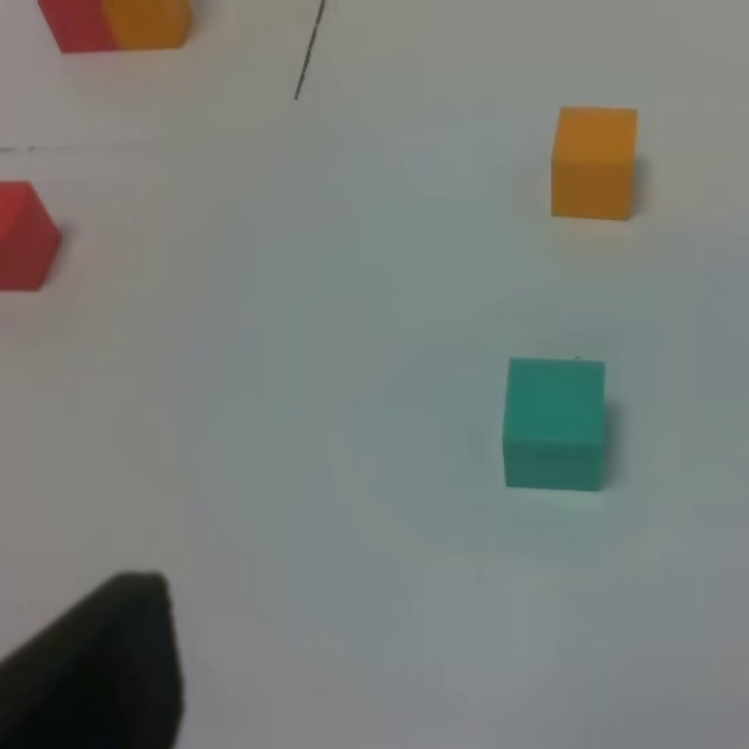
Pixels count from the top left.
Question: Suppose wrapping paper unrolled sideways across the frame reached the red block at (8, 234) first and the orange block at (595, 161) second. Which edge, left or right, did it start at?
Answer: left

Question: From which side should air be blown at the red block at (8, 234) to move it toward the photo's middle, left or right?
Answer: left

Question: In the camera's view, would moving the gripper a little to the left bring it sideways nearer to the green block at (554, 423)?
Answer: no

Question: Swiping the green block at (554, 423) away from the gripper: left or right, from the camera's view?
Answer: right

